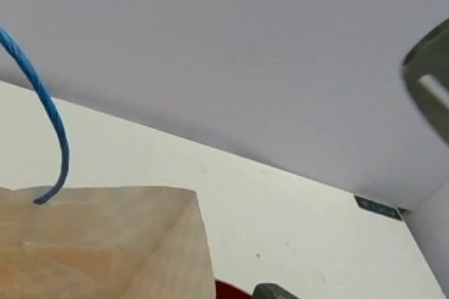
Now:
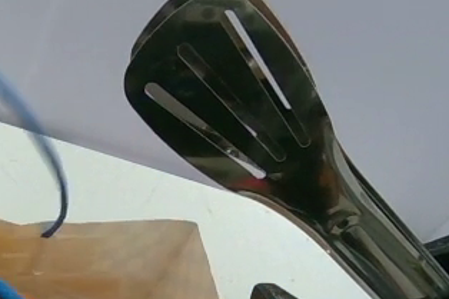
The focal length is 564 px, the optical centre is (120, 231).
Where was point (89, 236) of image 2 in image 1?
[83, 203]
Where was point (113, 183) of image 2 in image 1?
[104, 142]
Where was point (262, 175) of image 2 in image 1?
moved
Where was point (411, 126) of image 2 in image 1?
hidden
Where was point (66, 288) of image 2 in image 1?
[53, 258]
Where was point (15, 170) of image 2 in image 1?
[0, 128]
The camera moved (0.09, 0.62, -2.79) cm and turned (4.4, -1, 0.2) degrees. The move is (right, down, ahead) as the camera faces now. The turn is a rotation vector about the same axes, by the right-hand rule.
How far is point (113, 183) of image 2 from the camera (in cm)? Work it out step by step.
Same point in image 1: (104, 142)
Lens distortion: small
Corrected for the turn = (104, 142) rotated by (-4.4, 1, -0.2) degrees = (114, 186)
Shift in y = 186 - 183 = 3 px, too small to triangulate
Depth ≈ 83.6 cm
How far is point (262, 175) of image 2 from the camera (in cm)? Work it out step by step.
Same point in image 1: it moved, so can't triangulate
Depth ≈ 17.1 cm
